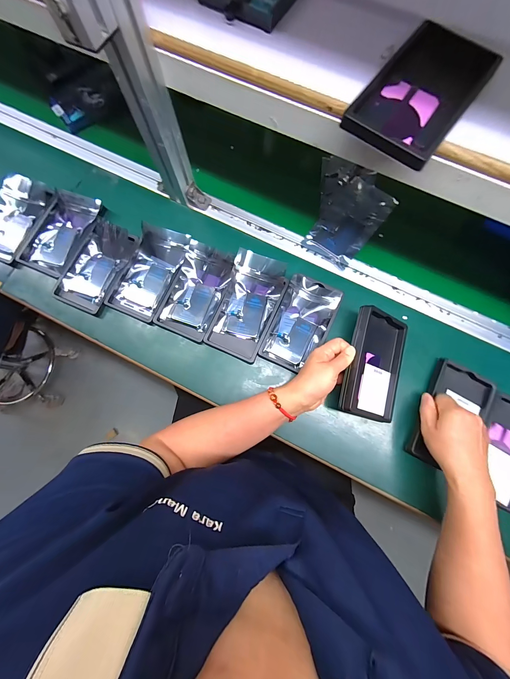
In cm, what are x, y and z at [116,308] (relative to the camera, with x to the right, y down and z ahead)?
(-23.9, -5.4, 46.2)

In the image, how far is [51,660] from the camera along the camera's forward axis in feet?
0.42

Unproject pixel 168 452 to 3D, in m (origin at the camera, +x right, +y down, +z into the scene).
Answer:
(-0.114, 0.149, 0.352)

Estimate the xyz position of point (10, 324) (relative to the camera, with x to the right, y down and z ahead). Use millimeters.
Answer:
(-721, -43, 788)

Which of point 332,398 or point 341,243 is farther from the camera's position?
point 341,243

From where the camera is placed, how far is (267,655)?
0.533ft

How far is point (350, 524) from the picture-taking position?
0.29m

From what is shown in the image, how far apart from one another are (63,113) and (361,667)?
2.852 feet

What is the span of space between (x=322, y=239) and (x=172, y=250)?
0.27 m

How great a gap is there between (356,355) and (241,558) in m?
0.28

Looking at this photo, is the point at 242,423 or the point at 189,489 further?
the point at 242,423

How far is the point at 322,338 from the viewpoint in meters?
0.45

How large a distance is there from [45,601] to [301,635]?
161 mm

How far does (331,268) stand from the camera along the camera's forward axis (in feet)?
1.60

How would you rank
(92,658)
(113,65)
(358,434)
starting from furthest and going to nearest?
(358,434) > (113,65) > (92,658)

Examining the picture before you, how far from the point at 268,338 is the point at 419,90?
0.34 metres

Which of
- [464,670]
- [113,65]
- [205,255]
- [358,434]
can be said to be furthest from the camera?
[205,255]

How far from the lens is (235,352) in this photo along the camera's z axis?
443mm

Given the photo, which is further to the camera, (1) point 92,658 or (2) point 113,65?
(2) point 113,65

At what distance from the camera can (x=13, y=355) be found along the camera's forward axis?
3.446 ft

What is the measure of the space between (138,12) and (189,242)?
0.26 metres

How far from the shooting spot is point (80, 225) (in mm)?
492

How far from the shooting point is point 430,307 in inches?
18.39
